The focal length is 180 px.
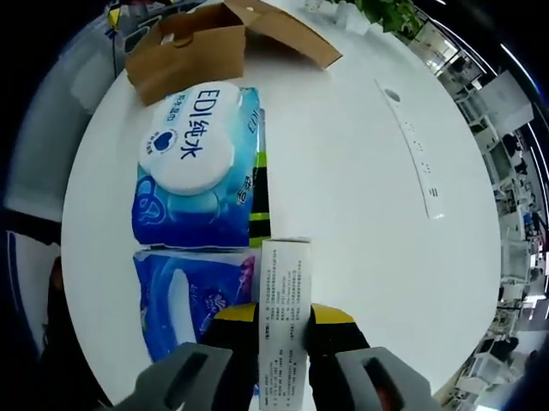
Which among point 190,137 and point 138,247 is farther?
point 138,247

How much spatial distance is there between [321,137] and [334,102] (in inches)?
3.10

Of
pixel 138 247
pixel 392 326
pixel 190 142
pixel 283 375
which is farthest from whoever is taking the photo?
pixel 392 326

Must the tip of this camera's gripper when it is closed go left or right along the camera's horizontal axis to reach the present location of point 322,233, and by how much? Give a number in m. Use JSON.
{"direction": "right", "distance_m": 0.027}

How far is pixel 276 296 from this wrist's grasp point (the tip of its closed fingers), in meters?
0.05

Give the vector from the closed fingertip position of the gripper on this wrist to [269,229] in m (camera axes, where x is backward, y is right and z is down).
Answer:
(-0.036, -0.024, -0.048)

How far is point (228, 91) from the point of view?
0.12 m

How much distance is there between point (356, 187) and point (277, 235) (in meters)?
0.10

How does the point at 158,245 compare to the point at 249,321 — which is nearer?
the point at 249,321

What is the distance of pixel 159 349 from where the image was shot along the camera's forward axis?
0.08 meters

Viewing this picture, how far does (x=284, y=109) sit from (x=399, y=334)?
0.33 meters

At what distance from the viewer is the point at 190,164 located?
0.10 metres

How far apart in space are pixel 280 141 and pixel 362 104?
167 mm

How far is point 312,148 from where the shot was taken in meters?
0.19

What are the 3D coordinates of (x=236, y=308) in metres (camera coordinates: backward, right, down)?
(-0.092, -0.027, 0.050)

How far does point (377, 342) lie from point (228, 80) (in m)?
0.40

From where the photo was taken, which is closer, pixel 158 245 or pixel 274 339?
pixel 274 339

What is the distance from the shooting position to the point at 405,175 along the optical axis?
211 millimetres

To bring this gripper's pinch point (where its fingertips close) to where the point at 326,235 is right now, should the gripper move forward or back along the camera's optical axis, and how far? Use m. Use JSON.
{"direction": "forward", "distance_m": 0.046}

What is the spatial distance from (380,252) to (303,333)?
0.14 meters

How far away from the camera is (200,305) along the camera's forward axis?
0.300 ft

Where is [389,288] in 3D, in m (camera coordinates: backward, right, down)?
(-0.176, 0.123, 0.080)

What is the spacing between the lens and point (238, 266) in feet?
0.36

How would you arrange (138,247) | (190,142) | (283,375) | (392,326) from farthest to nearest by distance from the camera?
(392,326)
(138,247)
(190,142)
(283,375)

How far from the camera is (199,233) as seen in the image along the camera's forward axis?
11.1 cm

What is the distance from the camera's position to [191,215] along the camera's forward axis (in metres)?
0.10

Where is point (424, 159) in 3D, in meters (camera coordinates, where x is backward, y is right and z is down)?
(-0.230, 0.241, -0.105)
